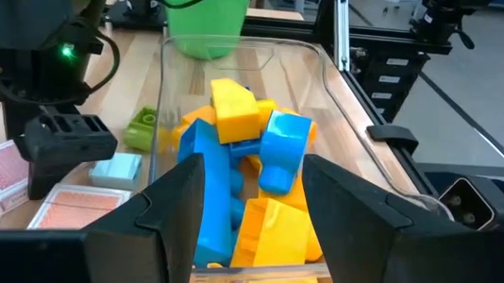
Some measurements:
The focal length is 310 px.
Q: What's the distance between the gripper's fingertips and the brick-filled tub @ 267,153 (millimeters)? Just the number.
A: 130
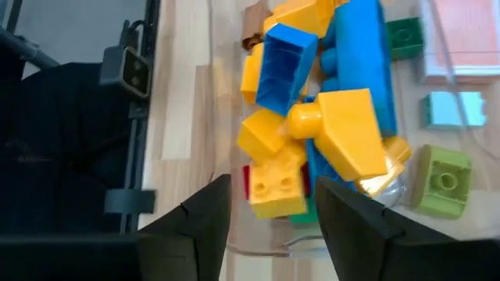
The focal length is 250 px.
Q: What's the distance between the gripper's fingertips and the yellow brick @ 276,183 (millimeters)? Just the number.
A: 97
